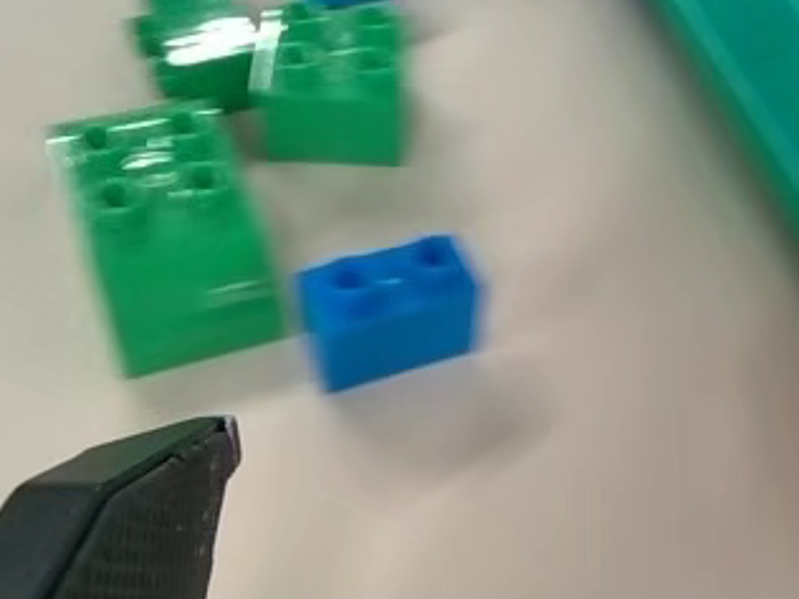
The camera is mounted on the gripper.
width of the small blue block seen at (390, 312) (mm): 33
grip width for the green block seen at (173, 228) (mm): 31
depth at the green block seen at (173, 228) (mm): 190
